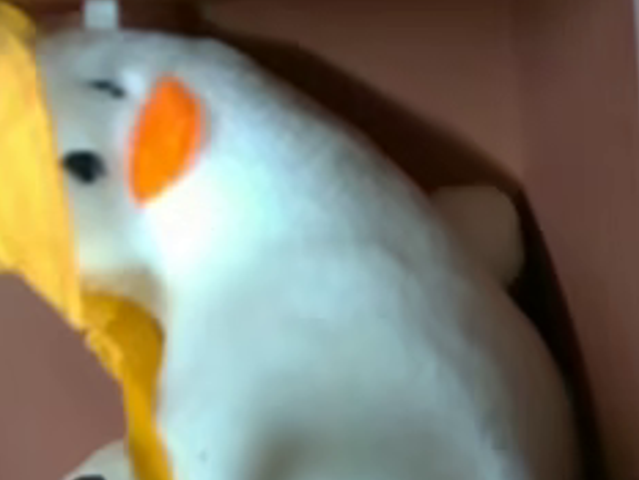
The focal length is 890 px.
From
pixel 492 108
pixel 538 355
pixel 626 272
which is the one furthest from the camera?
pixel 492 108

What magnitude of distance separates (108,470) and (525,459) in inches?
2.40

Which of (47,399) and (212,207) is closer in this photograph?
(212,207)

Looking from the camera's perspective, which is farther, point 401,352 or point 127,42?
point 127,42

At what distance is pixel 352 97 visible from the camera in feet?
0.578

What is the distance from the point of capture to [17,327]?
0.625ft

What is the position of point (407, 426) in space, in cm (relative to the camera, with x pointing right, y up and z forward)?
(1.2, -2.4, 11.7)

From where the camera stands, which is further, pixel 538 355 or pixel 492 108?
pixel 492 108

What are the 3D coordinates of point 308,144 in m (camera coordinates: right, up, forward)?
(-0.001, 0.016, 0.143)

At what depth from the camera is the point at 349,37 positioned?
174 mm

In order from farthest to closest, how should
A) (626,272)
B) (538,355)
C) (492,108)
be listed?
(492,108), (538,355), (626,272)

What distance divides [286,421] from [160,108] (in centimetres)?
5.3

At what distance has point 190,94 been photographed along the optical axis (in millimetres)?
143

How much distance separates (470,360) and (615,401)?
0.020 meters

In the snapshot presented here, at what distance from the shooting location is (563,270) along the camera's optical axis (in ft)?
0.488

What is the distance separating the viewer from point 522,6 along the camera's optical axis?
165 mm

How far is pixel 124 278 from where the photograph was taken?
14.3 cm

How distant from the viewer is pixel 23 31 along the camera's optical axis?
139 millimetres

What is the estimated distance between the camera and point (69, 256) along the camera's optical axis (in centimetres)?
13.6

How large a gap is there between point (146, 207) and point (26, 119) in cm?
2.2

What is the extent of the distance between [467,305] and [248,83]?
52mm

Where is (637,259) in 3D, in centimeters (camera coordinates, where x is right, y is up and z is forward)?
(3.6, -0.2, 10.0)
